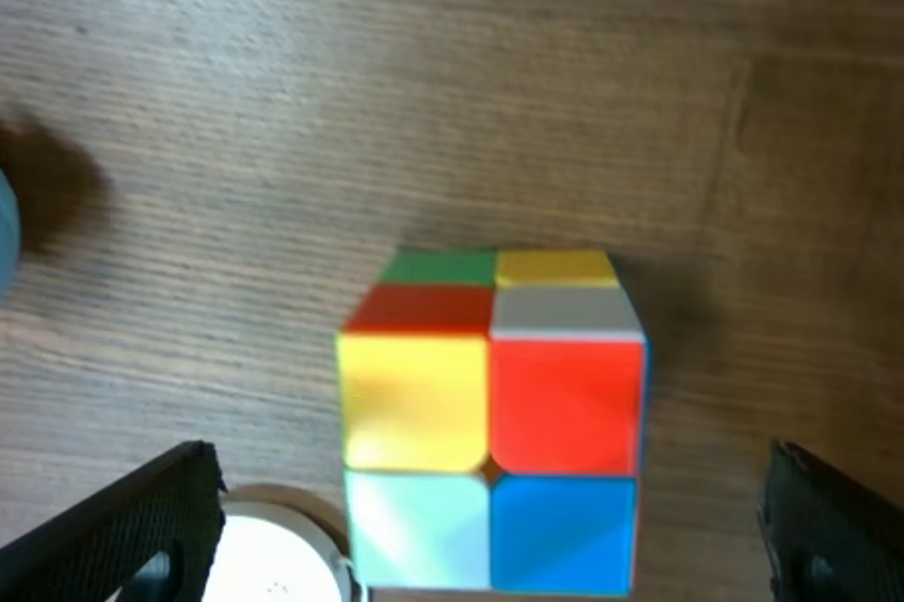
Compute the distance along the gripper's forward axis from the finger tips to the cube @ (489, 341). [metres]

0.014

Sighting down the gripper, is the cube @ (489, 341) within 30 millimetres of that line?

yes

